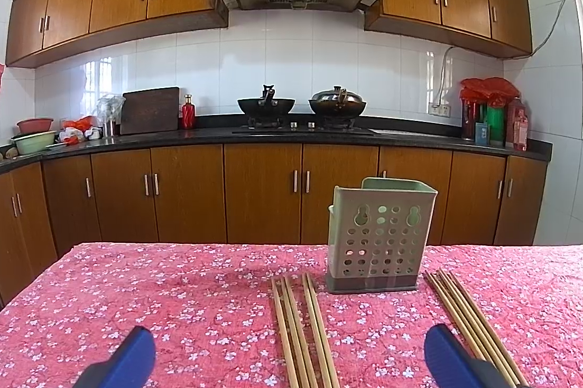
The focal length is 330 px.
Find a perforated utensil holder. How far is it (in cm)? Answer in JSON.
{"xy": [379, 222], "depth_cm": 38.1}
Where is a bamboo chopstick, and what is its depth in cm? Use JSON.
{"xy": [280, 315], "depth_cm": 35.9}
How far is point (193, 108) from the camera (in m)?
1.84
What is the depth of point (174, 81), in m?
1.83
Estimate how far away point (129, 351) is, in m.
0.09
